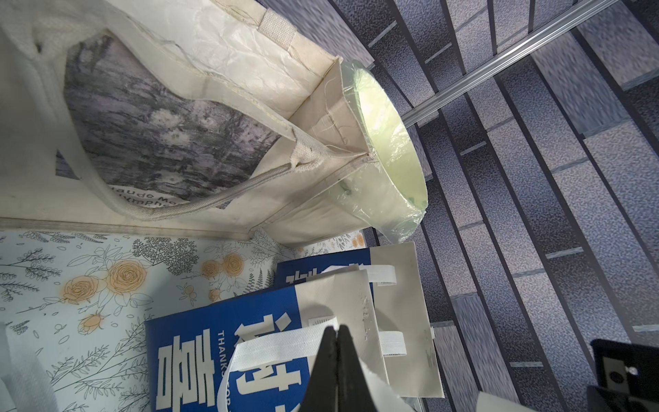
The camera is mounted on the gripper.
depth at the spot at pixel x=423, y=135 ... 80.4 cm.
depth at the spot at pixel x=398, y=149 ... 53.6 cm.
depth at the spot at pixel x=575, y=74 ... 58.6 cm.
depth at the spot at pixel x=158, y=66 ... 15.6 cm.
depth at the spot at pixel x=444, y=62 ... 65.0 cm.
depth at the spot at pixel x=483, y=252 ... 67.1 cm.
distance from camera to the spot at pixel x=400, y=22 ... 51.0 cm.
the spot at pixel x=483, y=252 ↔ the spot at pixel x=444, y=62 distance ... 51.9 cm.
